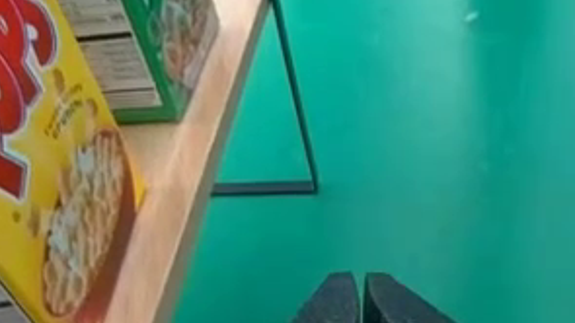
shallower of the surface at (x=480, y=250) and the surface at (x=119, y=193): The surface at (x=119, y=193)
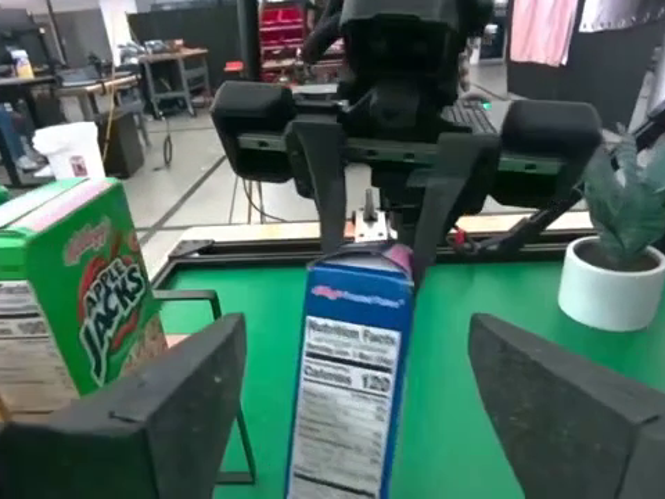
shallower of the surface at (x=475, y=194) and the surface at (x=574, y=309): The surface at (x=475, y=194)
